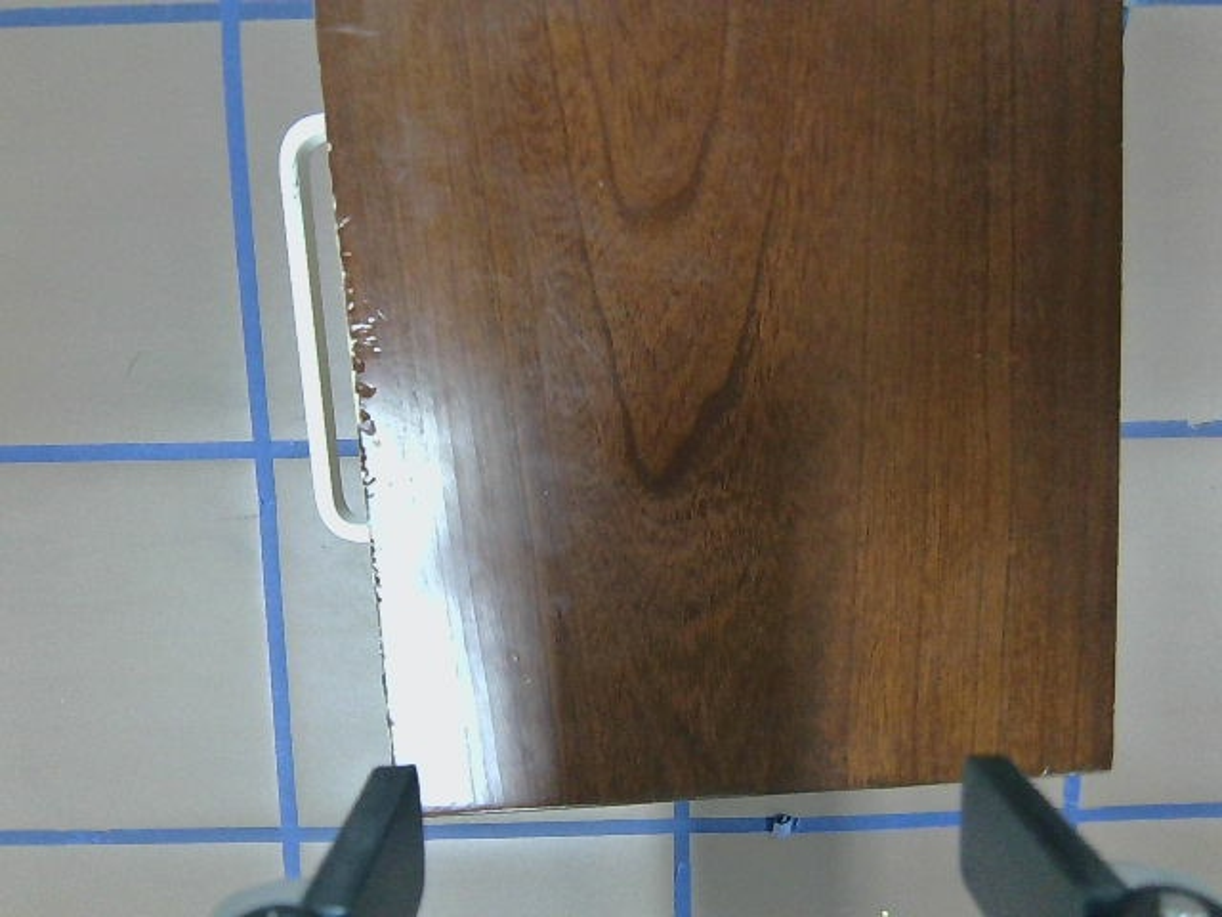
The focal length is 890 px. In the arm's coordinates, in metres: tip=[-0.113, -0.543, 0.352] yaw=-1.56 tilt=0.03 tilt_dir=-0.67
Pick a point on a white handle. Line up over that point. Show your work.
White handle: at (308, 134)
Where the gripper would land: (648, 587)
Gap right in the image ≈ -0.124 m
Gap up in the image ≈ 0.168 m
Image right, in the arm's axes = (cos(yaw), sin(yaw)) = (cos(-1.56), sin(-1.56)) = (0.011, -1.000)
Image up, in the arm's axes = (-sin(yaw), cos(yaw)) = (1.000, 0.011)
Move = gap right × image right + gap up × image up = -0.124 × (0.011, -1.000) + 0.168 × (1.000, 0.011) = (0.167, 0.126) m
Target = tip + move = (-0.113, -0.543) + (0.167, 0.126) = (0.054, -0.417) m
Distance to move = √(0.167² + 0.126²) = 0.209 m
Lined up already (within 0.02 m)? 0.209 ≥ 0.02, so no
